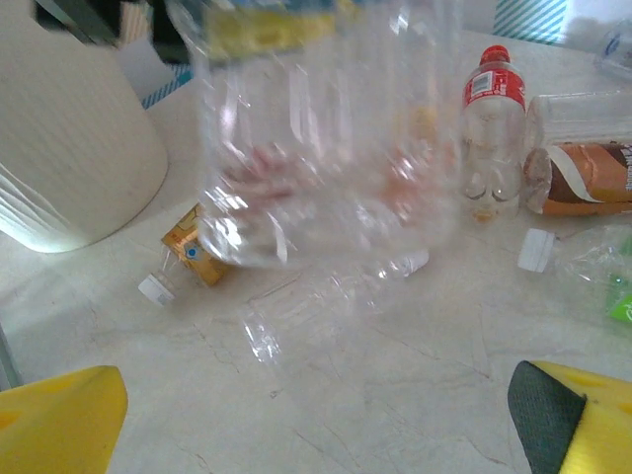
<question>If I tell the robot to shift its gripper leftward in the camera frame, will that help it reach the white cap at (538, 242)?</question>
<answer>no</answer>
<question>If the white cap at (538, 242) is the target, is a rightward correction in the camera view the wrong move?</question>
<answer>no</answer>
